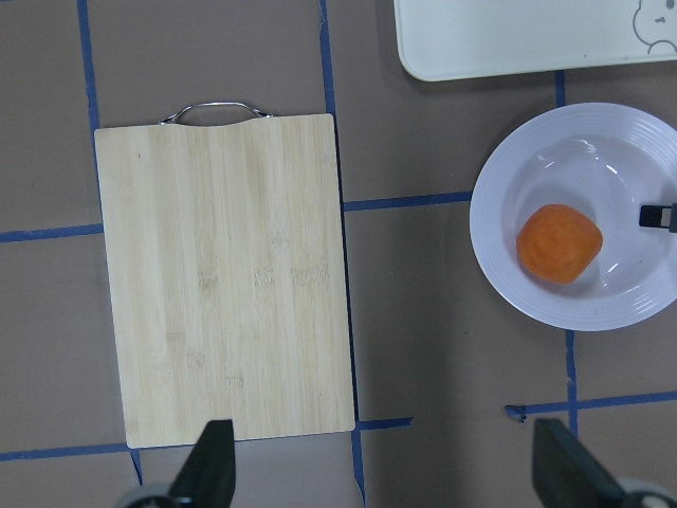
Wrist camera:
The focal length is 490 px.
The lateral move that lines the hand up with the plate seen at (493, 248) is 0.14 m to the right.
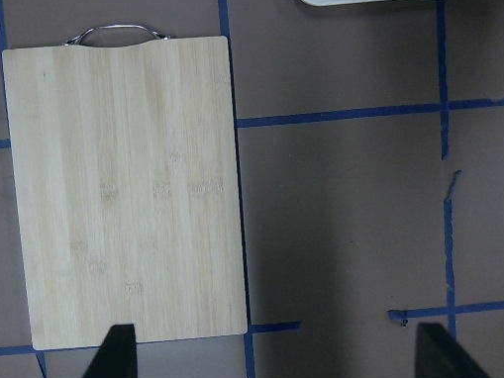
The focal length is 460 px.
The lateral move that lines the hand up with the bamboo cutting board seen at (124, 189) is 0.14 m to the left.
